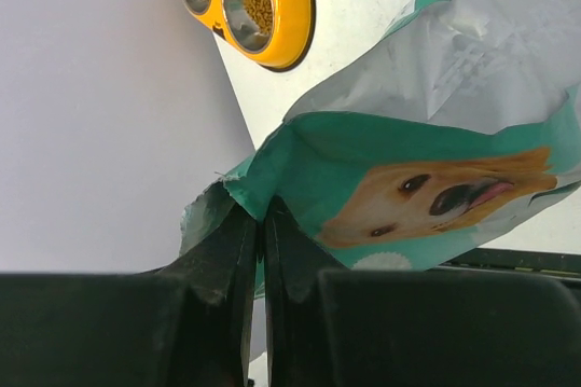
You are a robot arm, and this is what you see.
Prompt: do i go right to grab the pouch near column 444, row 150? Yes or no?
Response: yes

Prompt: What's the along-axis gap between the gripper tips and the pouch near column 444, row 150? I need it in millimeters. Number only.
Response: 18

